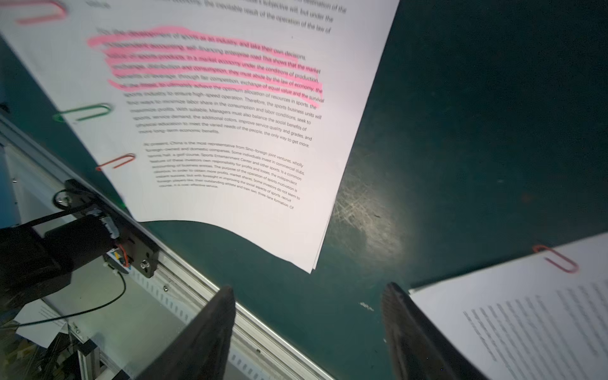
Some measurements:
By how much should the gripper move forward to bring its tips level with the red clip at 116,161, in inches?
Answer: About 8.4 in
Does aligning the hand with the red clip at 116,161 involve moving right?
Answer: No
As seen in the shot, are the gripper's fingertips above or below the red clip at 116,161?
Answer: Below
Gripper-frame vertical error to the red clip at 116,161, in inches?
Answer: 1.1 in down
